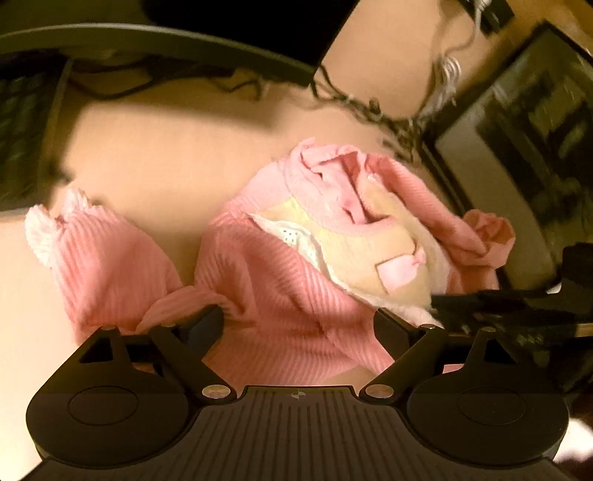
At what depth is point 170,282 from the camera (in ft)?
0.497

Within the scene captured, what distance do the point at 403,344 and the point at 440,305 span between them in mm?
174

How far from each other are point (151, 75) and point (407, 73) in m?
0.411

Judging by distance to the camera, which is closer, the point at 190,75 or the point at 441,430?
the point at 441,430

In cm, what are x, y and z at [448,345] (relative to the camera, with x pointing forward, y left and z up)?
(8.0, -5.1, -3.3)

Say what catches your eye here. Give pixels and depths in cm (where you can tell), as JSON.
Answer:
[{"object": "framed dark panel", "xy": [519, 148], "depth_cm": 32.5}, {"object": "pale table", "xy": [155, 155], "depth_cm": 19.4}, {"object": "dark keyboard", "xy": [22, 130]}, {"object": "pink ribbed knit garment", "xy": [281, 296]}, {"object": "white ruffled cuff", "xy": [44, 229]}]

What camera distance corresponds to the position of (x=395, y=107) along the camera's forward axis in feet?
1.505

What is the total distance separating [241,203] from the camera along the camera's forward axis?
210 mm

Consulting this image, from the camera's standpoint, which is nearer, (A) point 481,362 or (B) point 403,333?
(A) point 481,362

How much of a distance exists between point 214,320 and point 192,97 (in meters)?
0.246

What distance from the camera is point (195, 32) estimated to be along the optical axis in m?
0.131

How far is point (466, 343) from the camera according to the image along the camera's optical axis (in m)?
0.080

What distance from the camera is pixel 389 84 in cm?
41.1

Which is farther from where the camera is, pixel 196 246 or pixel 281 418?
pixel 196 246

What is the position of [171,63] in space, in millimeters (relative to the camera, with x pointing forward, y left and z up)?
(246, 152, 221)

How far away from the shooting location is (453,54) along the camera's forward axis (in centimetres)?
34.9

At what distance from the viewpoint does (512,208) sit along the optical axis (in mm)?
342

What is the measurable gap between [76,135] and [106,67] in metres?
0.114
